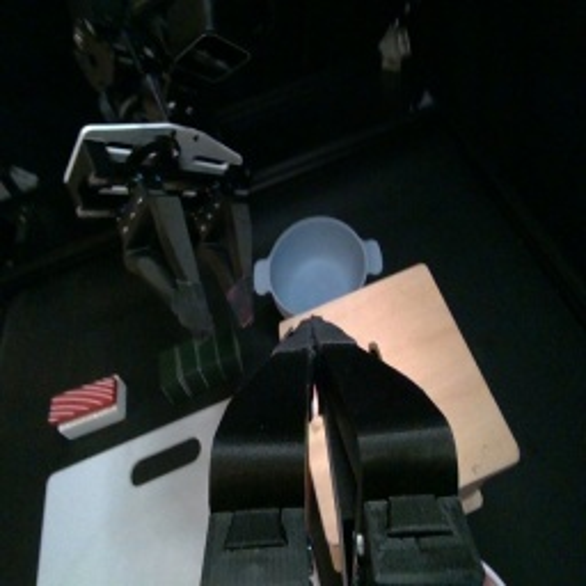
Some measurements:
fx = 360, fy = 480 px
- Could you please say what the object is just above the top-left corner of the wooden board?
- A blue-grey bowl with two handles.
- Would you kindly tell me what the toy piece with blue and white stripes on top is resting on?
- Its stripes are red and white, not blue; it rests on the dark surface.
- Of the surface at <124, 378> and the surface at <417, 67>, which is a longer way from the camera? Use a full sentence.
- Of the surface at <124, 378> and the surface at <417, 67>, the more remote from the camera is the surface at <417, 67>.
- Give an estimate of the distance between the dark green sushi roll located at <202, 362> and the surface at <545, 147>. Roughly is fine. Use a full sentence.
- Measured in 3D, the distance from the dark green sushi roll located at <202, 362> to the surface at <545, 147> is 46 cm.
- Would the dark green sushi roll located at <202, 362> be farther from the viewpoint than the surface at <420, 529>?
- yes
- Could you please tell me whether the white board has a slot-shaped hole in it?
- Yes, it does.
